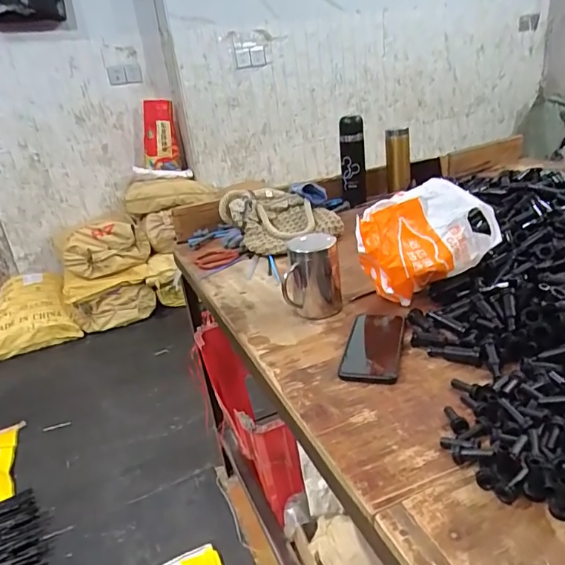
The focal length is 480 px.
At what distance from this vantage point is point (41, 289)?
7.599ft

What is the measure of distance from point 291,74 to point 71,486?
82.16 inches

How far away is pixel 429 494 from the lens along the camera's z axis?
0.437m

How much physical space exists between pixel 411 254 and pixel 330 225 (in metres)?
0.366

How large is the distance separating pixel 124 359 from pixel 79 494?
0.685 m

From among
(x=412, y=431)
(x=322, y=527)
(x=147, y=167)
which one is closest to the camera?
(x=412, y=431)

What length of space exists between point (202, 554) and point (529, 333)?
994 millimetres

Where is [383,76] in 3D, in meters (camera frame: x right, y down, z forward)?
(0.557, -1.132, 2.632)

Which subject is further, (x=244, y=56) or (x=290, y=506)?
(x=244, y=56)

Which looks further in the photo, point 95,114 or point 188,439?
point 95,114

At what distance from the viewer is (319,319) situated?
2.482ft

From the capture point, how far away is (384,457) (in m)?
0.484

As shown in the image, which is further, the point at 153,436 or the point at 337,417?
the point at 153,436

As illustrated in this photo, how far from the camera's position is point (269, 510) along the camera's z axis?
113.1 cm

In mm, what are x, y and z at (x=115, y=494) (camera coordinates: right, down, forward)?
(-490, 620, 1401)

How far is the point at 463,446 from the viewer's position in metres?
0.465

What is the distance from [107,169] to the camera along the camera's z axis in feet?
8.565

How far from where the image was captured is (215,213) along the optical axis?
1.143 m

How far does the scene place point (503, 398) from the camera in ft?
1.671

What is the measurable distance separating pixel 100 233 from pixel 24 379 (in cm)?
70.4

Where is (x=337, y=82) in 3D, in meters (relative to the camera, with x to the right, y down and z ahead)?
(0.302, -1.094, 2.618)

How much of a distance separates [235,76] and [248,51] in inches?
9.56

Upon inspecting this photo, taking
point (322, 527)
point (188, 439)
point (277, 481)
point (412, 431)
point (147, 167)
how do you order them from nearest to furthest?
point (412, 431), point (322, 527), point (277, 481), point (188, 439), point (147, 167)
